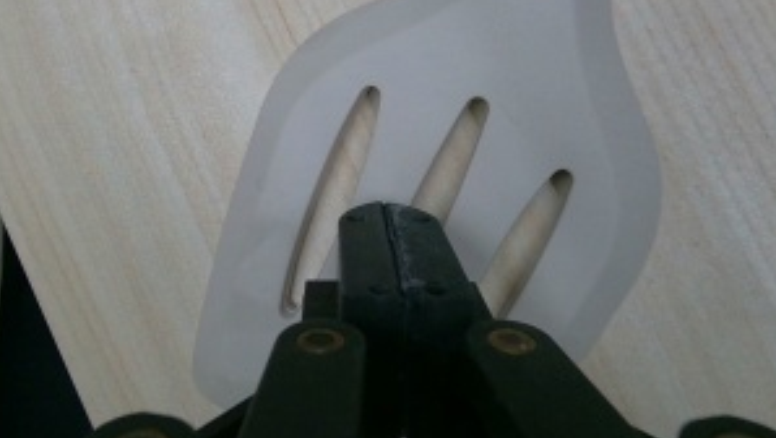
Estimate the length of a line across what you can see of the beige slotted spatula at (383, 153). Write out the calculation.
Actual size ≈ 7.8 cm
Edges: (241, 174), (641, 117)
Size in the image = √((641 - 241)² + (174 - 117)²) = 404 px
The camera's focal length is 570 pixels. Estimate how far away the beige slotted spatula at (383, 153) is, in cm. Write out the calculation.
Depth = focal length × actual size / size in the image = 570 × 7.8 / 404 = 11.0 cm
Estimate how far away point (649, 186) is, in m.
0.104
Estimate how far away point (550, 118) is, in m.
0.107
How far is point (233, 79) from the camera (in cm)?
11.7
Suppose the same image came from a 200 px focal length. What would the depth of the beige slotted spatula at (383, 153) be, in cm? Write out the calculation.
Depth = focal length × actual size / size in the image = 200 × 7.8 / 404 = 3.9 cm
